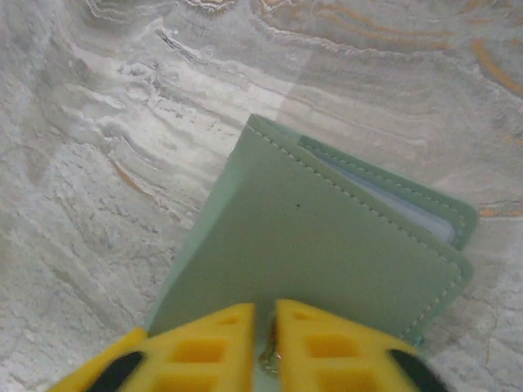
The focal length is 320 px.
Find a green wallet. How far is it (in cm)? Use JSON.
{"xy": [304, 222], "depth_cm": 8.7}
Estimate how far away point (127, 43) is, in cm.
13.0
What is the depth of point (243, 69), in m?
0.12
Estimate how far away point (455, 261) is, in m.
0.08
